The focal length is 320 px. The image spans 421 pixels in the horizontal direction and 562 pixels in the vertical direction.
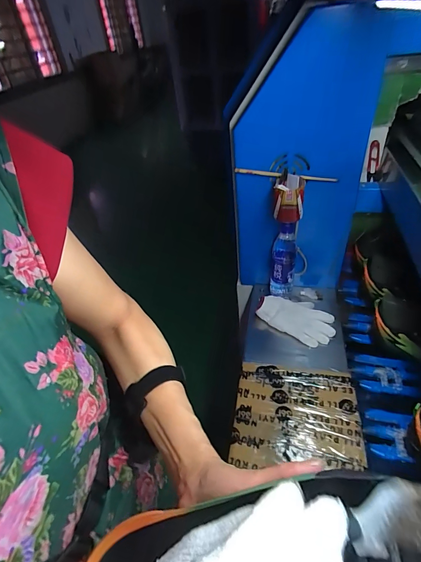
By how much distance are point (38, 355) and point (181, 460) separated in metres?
0.17

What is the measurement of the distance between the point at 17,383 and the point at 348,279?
93.8 centimetres

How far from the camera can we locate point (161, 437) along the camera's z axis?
32.4 centimetres

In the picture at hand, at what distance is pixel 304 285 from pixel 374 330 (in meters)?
0.21

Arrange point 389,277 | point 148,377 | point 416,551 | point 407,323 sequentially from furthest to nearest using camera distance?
point 389,277, point 407,323, point 148,377, point 416,551

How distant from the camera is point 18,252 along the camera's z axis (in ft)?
0.72

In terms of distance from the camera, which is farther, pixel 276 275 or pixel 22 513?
pixel 276 275

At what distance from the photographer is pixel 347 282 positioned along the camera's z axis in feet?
3.13

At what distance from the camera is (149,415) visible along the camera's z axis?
0.34 metres

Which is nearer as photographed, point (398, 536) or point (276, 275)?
point (398, 536)

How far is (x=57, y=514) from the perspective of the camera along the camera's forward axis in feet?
0.77

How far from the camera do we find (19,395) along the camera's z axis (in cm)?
19.8

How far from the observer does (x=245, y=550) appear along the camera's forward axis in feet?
0.50

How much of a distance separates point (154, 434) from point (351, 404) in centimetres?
47.3

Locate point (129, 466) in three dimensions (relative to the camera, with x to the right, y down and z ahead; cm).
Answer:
(-9.5, 21.9, 37.5)

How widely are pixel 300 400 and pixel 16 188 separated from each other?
62.9 centimetres

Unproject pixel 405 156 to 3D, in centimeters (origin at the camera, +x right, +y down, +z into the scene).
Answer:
(40.4, -25.8, 65.7)

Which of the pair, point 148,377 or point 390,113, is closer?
point 148,377

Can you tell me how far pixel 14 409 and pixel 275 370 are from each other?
1.973 feet

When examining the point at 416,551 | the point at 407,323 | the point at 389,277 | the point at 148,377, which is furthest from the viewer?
the point at 389,277

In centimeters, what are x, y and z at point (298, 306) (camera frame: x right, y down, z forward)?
(22.8, 6.5, 82.6)

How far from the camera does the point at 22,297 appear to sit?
0.22m

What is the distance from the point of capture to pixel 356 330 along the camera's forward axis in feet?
2.71
